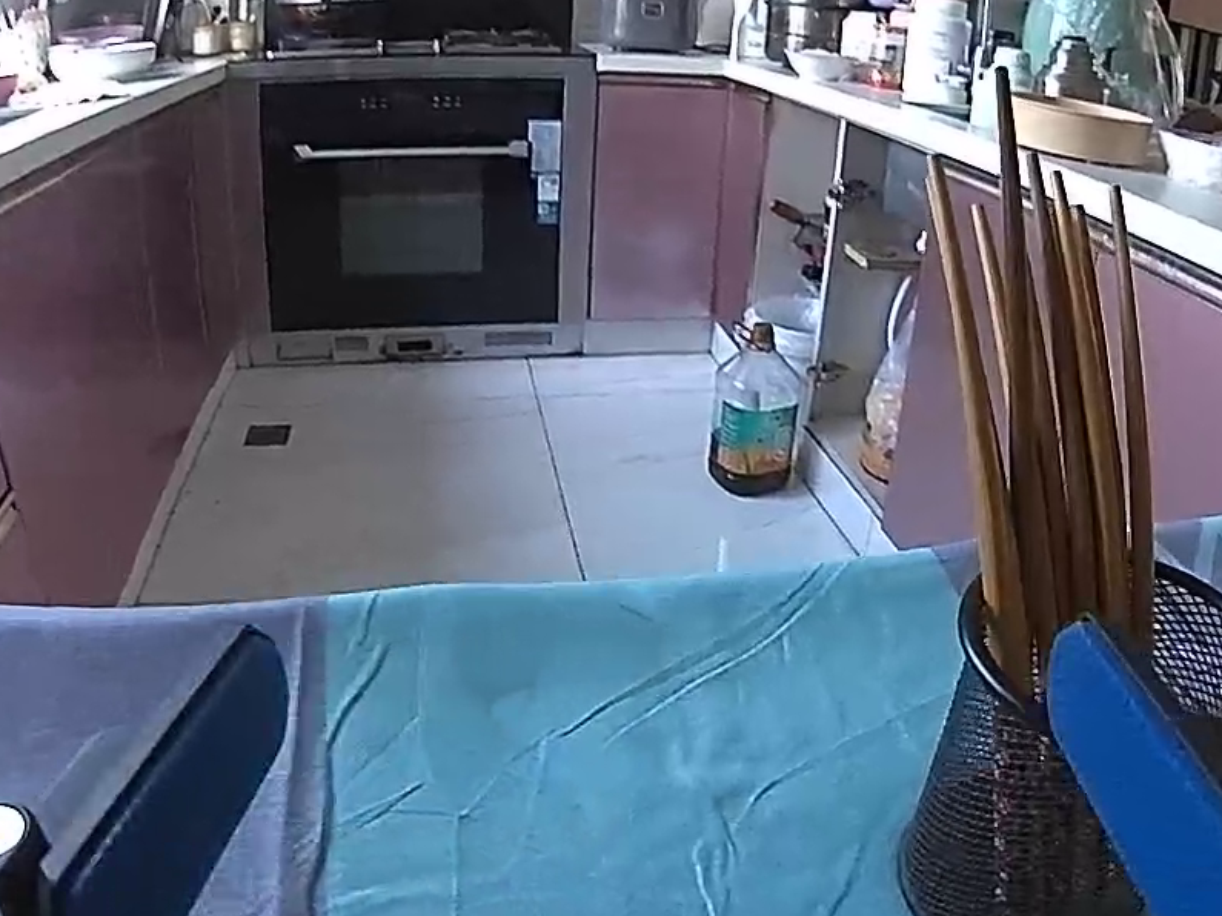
Q1. Edge to edge, how wide is the oven at <421, 188>?
A1. 0.81 meters

Q2. Compare the plastic bottle at <753, 424> with the oven at <421, 188>: which one is closer to the camera?
A2. the plastic bottle

